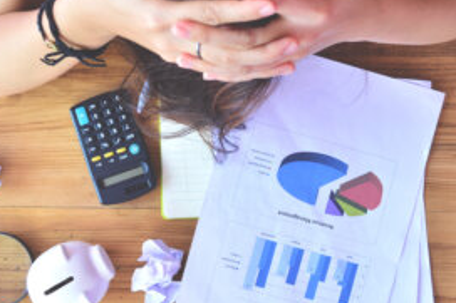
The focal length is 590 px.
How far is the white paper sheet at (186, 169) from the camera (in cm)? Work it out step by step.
Edges: (183, 124), (184, 219)
Actual span ≈ 11.6 cm
Apparent span = √((184 - 183)² + (219 - 124)²) = 95 px
Distance = focal length × actual span / apparent span = 590 × 11.6 / 95 = 72.0 cm
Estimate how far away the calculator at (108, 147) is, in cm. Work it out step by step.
Edges: (96, 95), (131, 201)
Actual span ≈ 13.6 cm
Apparent span = √((131 - 96)² + (201 - 95)²) = 112 px
Distance = focal length × actual span / apparent span = 590 × 13.6 / 112 = 71.6 cm
